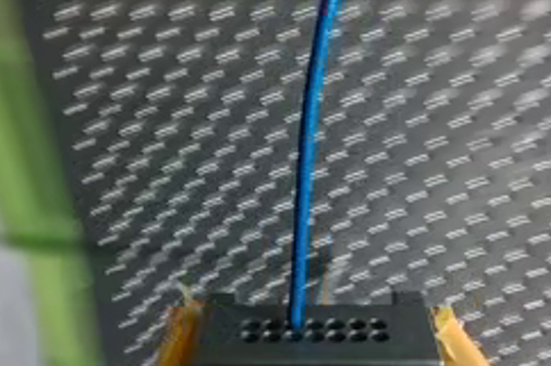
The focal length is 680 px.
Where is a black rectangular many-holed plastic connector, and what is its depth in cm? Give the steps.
Pixel: (358, 358)
Edge pixels: (196, 347), (438, 347)
Size in pixels = 438 - 196 = 242 px
Physical size: about 4.0 cm
Distance = focal length * physical size / size in pixels = 680 * 4.0 / 242 = 11.2 cm
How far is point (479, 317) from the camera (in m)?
0.373
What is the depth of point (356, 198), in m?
0.354
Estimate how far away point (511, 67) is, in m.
0.306
